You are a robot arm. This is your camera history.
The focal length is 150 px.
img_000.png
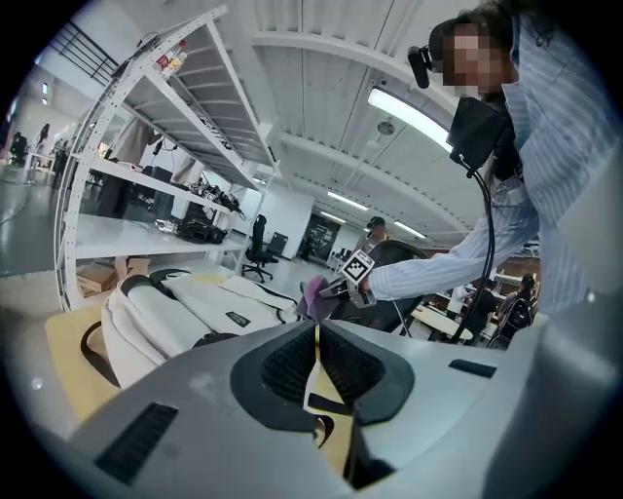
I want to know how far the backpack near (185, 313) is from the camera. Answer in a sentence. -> I'd say 0.18 m.
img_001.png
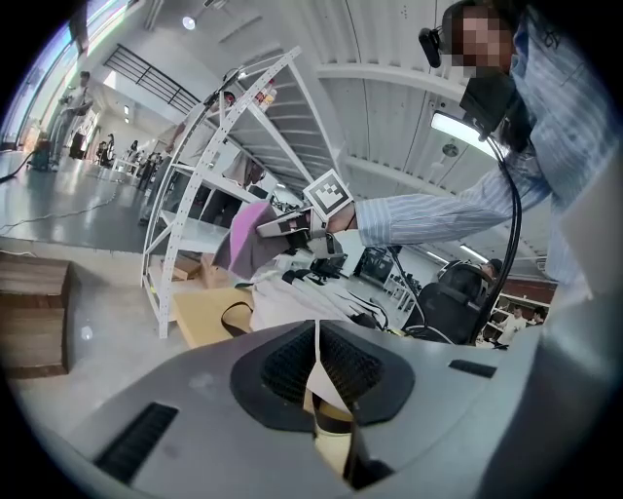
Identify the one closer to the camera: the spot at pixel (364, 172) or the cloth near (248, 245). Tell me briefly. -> Looks like the cloth near (248, 245).
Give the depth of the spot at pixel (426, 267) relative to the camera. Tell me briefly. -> Somewhere near 3.84 m.
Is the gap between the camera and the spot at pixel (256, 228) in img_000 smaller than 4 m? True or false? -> True.
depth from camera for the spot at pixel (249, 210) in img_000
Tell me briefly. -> Depth: 4.90 m.
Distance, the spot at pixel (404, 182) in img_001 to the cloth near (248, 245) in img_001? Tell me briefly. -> Close to 3.19 m.
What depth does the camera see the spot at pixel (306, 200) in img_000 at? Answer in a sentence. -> Its depth is about 5.05 m.
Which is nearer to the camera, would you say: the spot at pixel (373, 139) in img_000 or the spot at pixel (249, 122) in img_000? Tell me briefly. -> the spot at pixel (249, 122) in img_000
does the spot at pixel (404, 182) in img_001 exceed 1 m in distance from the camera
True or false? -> True.
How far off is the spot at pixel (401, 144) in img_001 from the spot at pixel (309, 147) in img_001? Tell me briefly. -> ~1.60 m
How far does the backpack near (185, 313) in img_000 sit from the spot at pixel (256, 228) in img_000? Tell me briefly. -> Close to 2.47 m.
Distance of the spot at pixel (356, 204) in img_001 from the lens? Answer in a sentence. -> Its depth is about 0.27 m.
